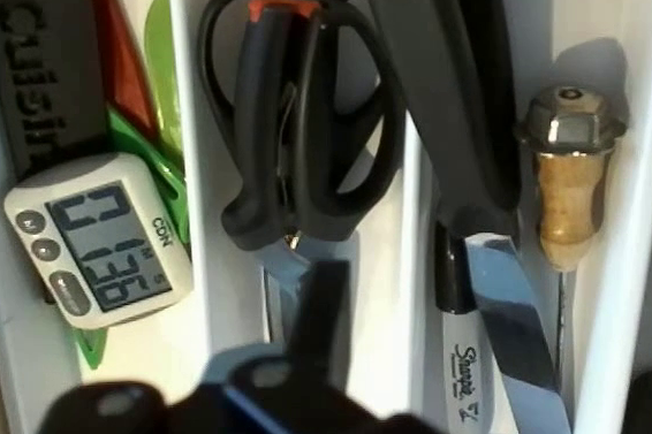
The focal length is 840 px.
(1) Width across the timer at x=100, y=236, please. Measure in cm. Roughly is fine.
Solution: 6 cm
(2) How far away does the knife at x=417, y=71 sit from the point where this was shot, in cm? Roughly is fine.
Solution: 30 cm
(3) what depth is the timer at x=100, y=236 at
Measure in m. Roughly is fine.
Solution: 0.38 m
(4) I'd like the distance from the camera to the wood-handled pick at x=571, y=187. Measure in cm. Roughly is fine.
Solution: 35 cm
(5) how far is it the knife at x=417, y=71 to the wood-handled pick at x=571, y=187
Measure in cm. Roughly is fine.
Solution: 9 cm
